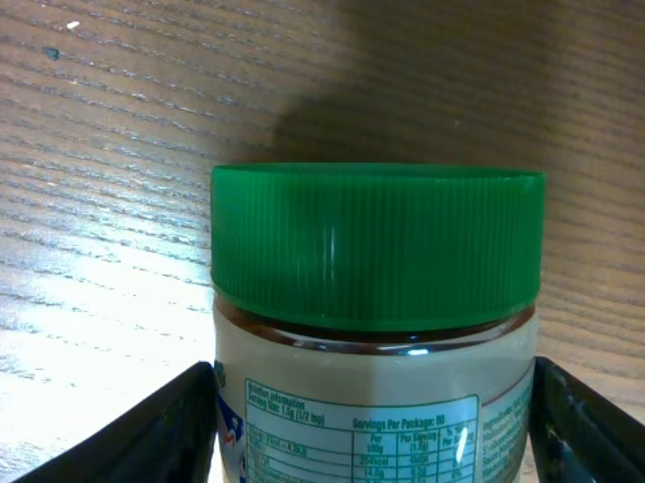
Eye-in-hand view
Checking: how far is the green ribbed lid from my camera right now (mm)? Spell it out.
Sixty-four millimetres.
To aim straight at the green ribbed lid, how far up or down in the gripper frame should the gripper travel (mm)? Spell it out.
Forty-three millimetres up.
